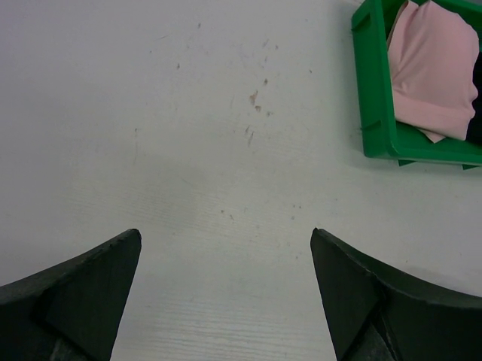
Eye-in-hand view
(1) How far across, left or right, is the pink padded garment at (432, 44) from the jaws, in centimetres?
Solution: 26.0 centimetres to the right.
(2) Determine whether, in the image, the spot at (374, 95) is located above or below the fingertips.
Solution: Above.
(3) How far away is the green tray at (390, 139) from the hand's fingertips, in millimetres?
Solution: Around 266 millimetres.
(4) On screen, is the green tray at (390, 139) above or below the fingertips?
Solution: Above.
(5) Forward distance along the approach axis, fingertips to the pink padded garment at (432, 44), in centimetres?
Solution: Around 31.4 centimetres.
